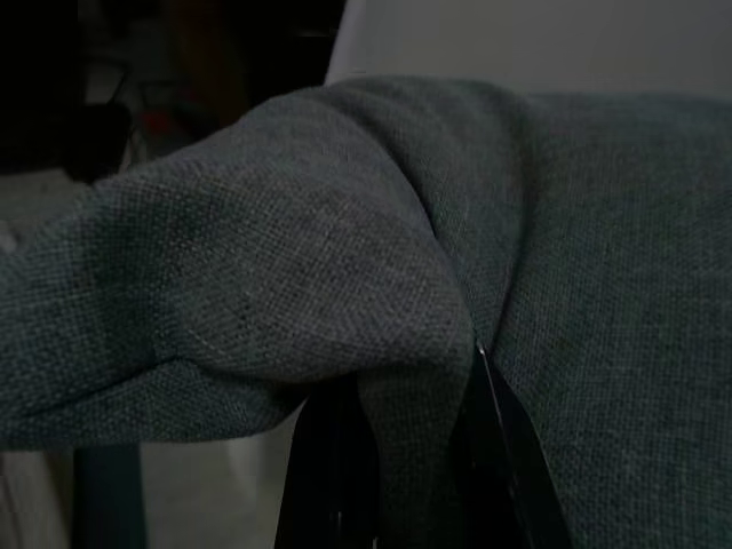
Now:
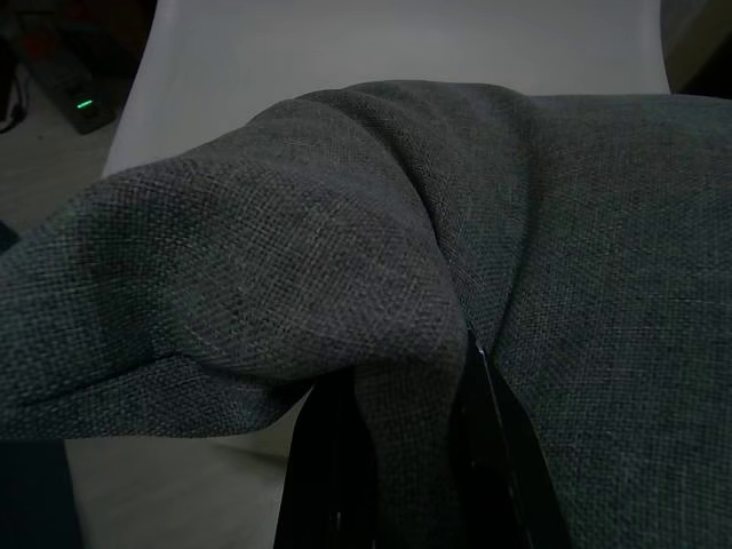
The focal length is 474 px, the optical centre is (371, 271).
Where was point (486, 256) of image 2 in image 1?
moved
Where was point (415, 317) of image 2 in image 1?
moved
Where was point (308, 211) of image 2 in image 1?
moved
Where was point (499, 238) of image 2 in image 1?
moved
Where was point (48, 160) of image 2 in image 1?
hidden
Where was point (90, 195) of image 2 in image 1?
on the gripper
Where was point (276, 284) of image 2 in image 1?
moved
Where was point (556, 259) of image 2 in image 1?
moved
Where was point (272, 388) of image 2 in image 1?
on the gripper
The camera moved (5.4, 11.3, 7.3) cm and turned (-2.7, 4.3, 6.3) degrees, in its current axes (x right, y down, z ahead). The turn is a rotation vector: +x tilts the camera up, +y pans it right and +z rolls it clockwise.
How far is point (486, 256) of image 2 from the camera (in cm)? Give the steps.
Same point in image 1: it moved, so can't triangulate
Depth by eye ≈ 10.5 cm
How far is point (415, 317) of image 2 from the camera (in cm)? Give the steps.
Same point in image 1: it moved, so can't triangulate
Depth by eye ≈ 6.3 cm
